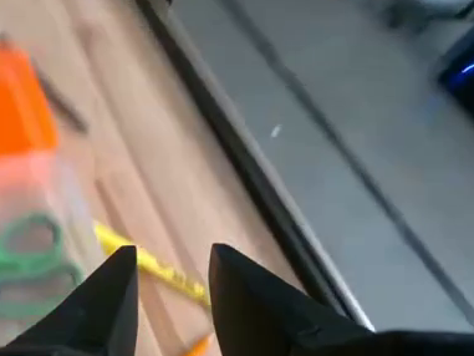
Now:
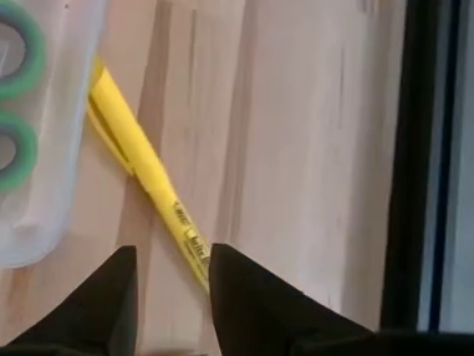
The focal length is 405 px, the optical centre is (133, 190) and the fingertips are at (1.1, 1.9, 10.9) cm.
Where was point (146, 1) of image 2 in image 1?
[89, 185]
